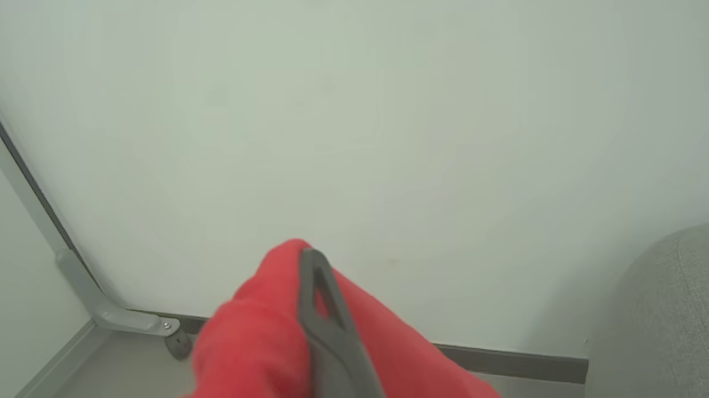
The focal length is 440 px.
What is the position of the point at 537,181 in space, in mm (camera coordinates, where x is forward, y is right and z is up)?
(494, 197, 18)

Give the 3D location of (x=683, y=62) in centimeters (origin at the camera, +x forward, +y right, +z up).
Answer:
(40.0, 28.4, 11.8)

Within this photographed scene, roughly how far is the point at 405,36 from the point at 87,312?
81.3 cm

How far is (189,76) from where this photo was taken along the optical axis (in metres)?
0.54

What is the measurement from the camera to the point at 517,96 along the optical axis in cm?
45.3

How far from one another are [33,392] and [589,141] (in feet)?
3.11

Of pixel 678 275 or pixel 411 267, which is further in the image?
pixel 411 267

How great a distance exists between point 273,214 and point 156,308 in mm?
422

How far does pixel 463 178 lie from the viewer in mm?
516

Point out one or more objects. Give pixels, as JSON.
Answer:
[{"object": "fabric", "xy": [242, 396]}]

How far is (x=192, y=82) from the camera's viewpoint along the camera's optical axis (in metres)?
0.55

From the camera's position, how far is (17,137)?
2.277 feet

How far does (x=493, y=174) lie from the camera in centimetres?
50.3

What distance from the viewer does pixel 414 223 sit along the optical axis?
0.57m

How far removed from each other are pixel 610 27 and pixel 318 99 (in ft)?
0.95

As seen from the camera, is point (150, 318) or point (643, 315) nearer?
point (643, 315)

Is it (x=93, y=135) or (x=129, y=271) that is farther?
(x=129, y=271)

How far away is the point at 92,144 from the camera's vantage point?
656 mm
